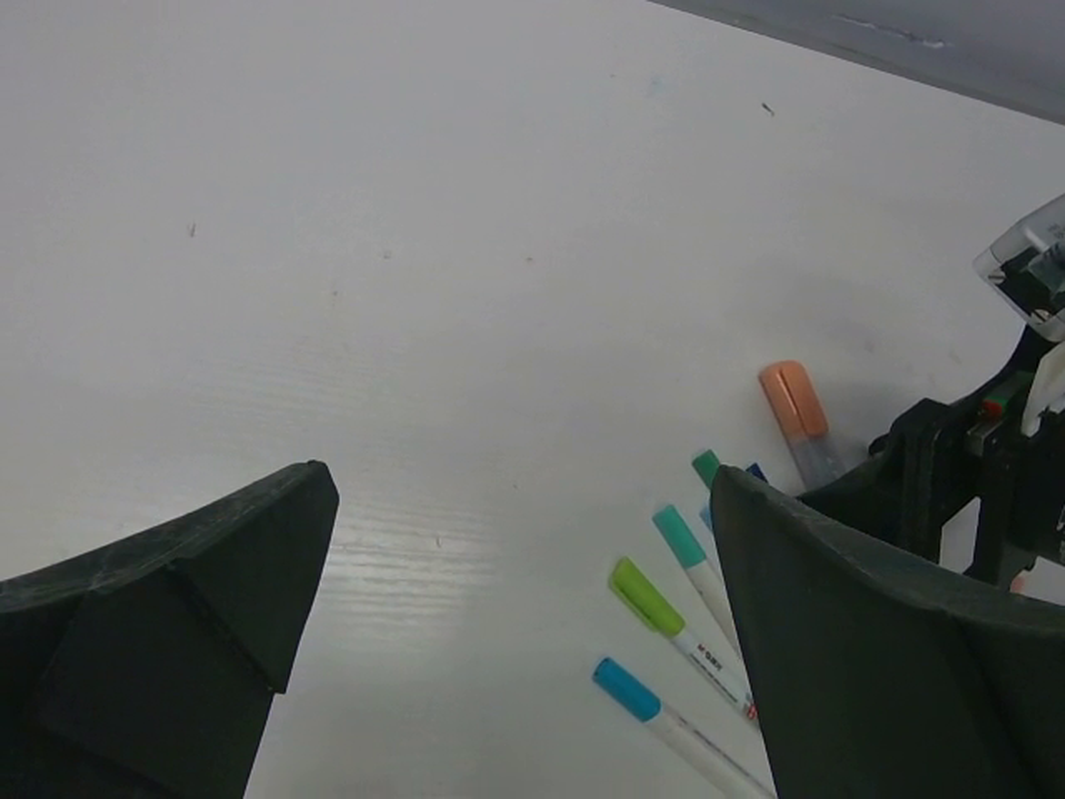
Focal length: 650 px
Prompt: I'm curious how wide the orange cap located at column 786, row 382 is. Give it in centimetres.
Response: roughly 2.4 cm

Prompt: Longest side of the orange cap located at column 786, row 382 — how long in centimetres?
Response: roughly 4.4 cm

Prompt: Now find how far the orange cap located at column 786, row 382 is from the pen located at column 634, row 590. Give it in centimetres.
Response: roughly 14.7 cm

Prompt: Tell me which of the blue cap located at column 611, row 678 and the orange cap located at column 786, row 382 is more distant from the lens.
Response: the orange cap

